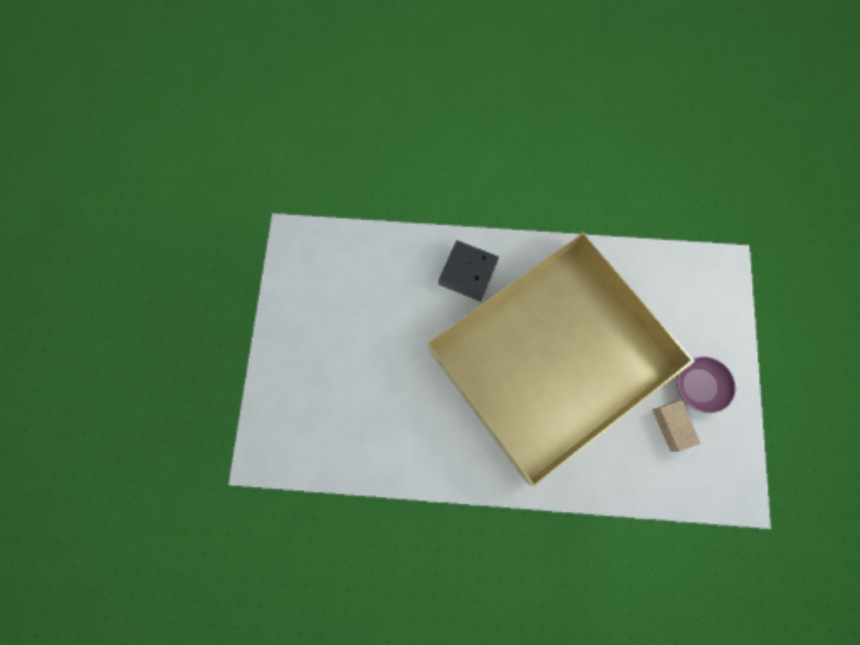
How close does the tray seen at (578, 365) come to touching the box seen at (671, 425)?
about 0.031 m
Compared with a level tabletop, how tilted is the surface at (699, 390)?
about 1°
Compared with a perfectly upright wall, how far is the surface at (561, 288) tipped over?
about 90°
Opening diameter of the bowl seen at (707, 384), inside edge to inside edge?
about 0.097 m
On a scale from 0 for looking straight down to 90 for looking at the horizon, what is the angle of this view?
about 14°
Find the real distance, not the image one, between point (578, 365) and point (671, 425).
about 0.182 m
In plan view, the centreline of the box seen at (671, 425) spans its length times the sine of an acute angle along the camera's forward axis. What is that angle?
about 72°
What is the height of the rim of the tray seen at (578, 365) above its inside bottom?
about 0.063 m
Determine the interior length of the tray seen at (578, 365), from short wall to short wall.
about 0.343 m
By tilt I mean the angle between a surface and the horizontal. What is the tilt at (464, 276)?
about 0°
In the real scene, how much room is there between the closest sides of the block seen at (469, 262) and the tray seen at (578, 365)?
about 0.015 m
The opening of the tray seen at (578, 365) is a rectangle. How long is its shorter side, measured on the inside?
about 0.287 m
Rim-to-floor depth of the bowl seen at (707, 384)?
about 0.023 m
